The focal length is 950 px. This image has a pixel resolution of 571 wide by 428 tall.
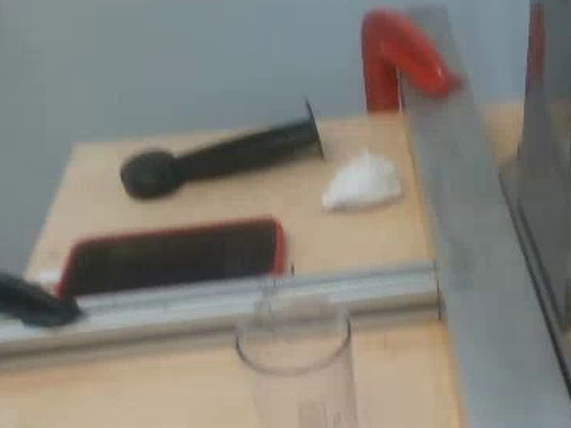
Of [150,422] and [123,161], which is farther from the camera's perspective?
[123,161]

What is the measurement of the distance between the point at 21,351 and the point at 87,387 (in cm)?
5.0

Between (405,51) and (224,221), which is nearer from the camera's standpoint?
(224,221)

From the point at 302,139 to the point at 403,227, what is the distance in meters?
0.126

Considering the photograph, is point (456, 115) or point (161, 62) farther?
point (161, 62)

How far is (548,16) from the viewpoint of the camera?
470 millimetres

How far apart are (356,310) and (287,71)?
54.2 cm

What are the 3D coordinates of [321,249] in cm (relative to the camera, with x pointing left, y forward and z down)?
(-2.4, 64.9, 2.4)

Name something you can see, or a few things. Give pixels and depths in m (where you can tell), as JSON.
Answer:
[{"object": "tall clear measuring glass", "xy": [301, 413]}, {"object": "long grey metal bar", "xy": [505, 350], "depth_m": 0.474}]

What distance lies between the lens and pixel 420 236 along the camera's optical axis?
64.5cm

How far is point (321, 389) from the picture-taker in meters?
0.410

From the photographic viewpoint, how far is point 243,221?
2.178ft

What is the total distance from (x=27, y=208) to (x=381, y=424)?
0.787m

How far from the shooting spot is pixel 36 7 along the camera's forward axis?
1.061 m

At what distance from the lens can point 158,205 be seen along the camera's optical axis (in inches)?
28.49

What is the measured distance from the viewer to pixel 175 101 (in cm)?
110.2

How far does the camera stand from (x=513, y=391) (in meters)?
0.450

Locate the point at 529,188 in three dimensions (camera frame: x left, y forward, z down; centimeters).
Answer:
(-14.1, 54.7, -1.5)
